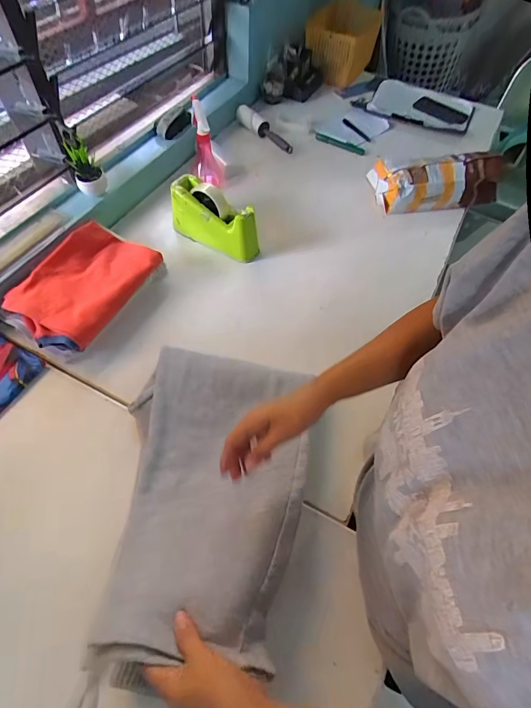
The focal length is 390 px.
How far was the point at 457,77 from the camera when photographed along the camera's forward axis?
164.2cm

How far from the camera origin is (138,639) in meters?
0.354

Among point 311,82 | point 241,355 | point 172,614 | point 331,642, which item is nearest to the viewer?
point 172,614

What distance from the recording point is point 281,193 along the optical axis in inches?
36.44

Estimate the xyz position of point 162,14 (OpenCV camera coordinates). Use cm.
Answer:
(-25.0, -82.0, 92.9)

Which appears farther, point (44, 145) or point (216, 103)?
point (216, 103)

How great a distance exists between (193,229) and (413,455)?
0.680 m

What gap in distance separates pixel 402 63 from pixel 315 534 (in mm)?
1752

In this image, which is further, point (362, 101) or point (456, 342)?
point (362, 101)

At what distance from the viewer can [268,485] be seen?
522mm

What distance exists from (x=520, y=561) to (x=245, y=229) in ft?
2.288

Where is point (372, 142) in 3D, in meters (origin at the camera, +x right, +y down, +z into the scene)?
(0.300, -0.590, 1.075)

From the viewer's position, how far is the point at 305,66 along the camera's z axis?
1147mm

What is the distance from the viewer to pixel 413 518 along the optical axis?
0.296 m

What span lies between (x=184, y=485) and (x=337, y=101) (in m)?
1.188

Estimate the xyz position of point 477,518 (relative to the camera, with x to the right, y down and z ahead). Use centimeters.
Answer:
(13.2, 10.3, 24.0)

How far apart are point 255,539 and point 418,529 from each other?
23.8 cm

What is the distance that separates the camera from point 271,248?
0.838 m

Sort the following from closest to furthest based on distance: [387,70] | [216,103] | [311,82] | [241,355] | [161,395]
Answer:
[161,395], [241,355], [216,103], [311,82], [387,70]

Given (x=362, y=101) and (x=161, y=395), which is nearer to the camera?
(x=161, y=395)

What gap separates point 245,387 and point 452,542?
1.299ft

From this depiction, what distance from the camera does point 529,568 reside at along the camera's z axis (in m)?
0.201

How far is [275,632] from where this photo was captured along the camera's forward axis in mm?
485
